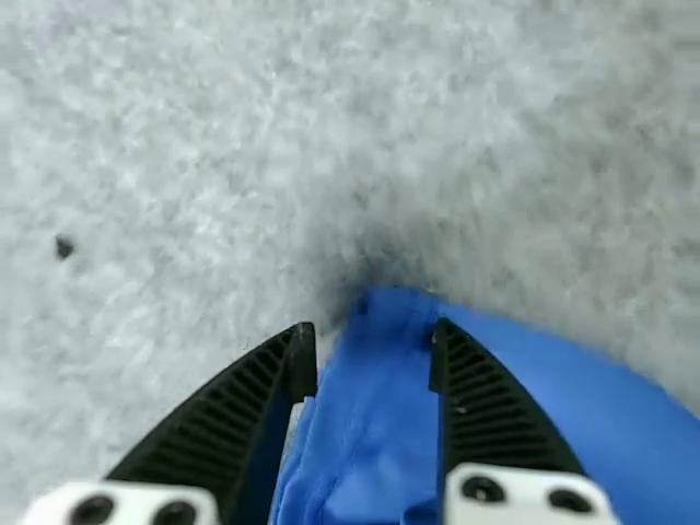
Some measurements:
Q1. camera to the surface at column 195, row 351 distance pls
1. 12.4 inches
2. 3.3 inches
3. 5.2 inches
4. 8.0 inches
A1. 3

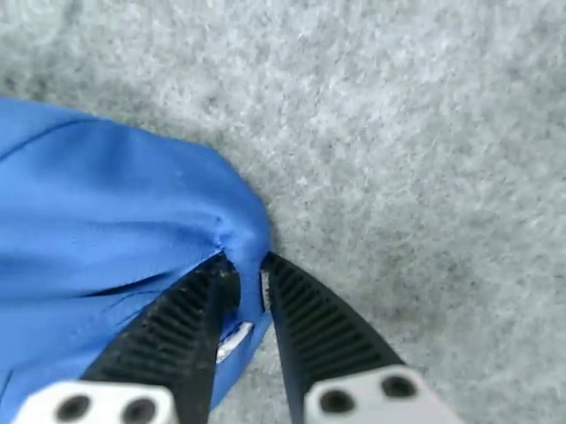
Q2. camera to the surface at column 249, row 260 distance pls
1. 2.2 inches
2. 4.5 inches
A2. 2

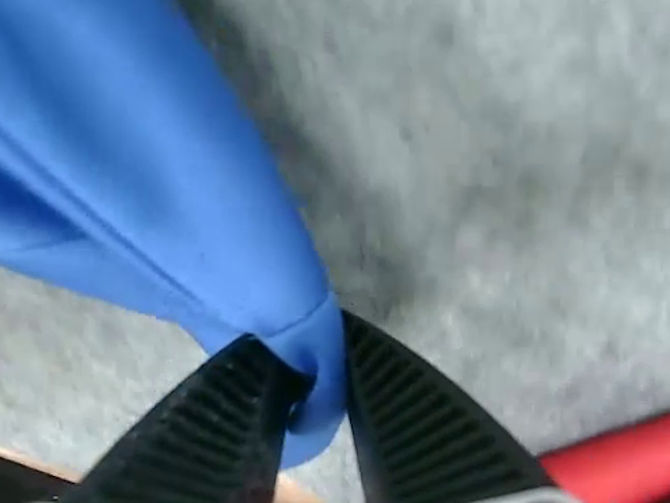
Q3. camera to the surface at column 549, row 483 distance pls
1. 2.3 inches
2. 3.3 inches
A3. 2

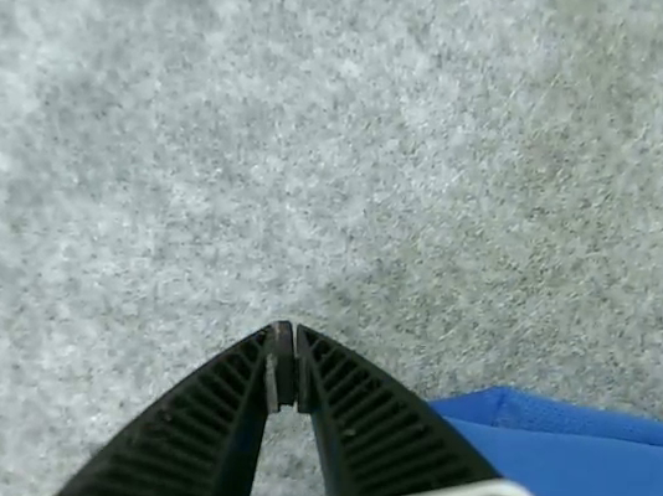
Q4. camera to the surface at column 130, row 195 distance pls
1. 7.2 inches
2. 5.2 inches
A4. 2

